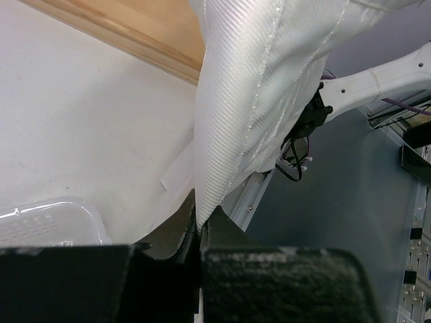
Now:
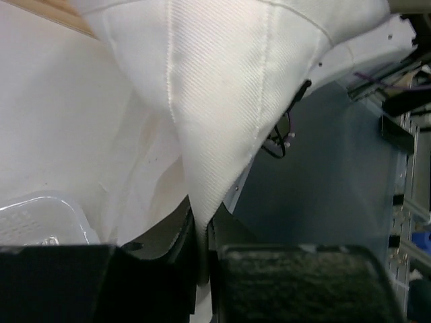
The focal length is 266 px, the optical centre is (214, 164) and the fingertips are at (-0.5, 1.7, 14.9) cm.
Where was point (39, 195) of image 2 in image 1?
[62, 200]
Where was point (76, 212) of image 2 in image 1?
[94, 219]
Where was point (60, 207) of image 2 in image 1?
[80, 213]
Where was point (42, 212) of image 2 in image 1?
[62, 217]
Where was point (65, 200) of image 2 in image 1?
[85, 206]
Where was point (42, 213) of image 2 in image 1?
[63, 217]
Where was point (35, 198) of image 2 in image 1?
[58, 203]
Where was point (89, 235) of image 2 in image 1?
[105, 242]
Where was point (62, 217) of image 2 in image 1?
[81, 223]
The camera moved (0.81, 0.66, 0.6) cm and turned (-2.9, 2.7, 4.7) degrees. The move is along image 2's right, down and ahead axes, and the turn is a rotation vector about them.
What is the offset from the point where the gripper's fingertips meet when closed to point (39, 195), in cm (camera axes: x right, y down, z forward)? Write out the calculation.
In image 1: (62, 200)
Lens distortion: small, but the point shifts too little to triangulate reliably
Estimated depth: about 28.8 cm
Right of the camera: about -19.2 cm
Down from the camera: about 3.4 cm
Offset = (right, down, depth) - fingertips = (-19.2, 3.4, 28.8) - (-0.5, 1.7, 14.9) = (-18.7, 1.7, 13.9) cm
Between the fingers? no
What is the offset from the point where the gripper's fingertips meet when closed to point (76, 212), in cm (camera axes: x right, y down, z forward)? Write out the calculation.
In image 1: (94, 219)
Lens distortion: small
Without the rotation = (94, 219) rotated by (2.9, -2.7, -4.7) degrees = (84, 216)
Disparity in x = 84 - 76 = 8 px, too small to triangulate
Estimated depth: about 29.7 cm
Right of the camera: about -15.6 cm
Down from the camera: about 5.5 cm
Offset = (right, down, depth) - fingertips = (-15.6, 5.5, 29.7) - (-0.5, 1.7, 14.9) = (-15.1, 3.8, 14.8) cm
Between the fingers? no
